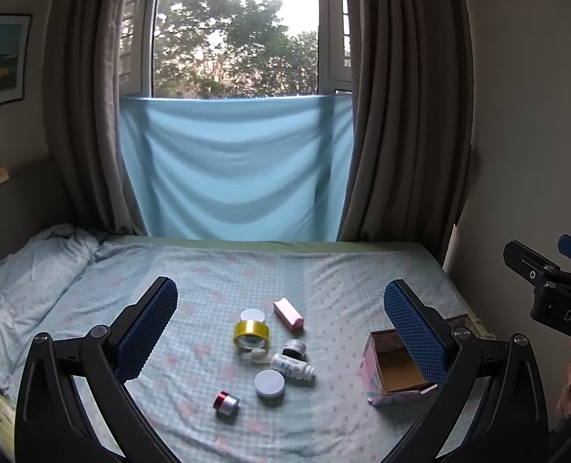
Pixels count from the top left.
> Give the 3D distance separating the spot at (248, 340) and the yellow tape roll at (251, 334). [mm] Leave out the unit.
76
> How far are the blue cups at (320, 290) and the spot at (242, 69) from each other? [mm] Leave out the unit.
not in this picture
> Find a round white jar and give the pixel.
(270, 383)
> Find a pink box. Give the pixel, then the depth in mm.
(287, 313), 696 mm
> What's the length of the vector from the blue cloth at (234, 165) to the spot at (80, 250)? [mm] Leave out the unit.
855
